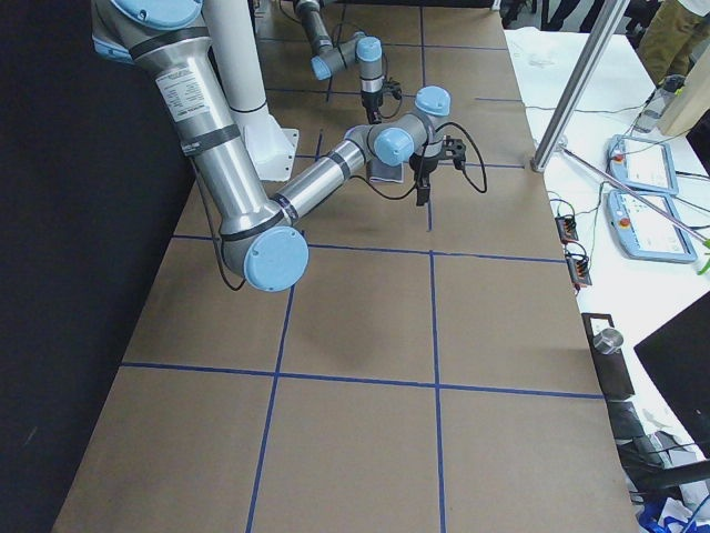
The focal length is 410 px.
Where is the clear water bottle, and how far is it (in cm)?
(649, 121), 161.8 cm
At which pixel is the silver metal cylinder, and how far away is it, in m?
(608, 341), 1.088 m
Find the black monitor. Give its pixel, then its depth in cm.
(677, 354), 88.1 cm
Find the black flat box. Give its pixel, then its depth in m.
(611, 371), 1.065 m
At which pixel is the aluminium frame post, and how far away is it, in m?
(584, 72), 1.129 m
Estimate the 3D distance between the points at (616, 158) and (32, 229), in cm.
185.7
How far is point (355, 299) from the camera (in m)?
1.148
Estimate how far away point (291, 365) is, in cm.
103.5
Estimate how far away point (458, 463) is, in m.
0.909
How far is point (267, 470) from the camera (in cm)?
90.1
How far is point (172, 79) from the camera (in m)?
0.581
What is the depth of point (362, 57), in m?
1.294
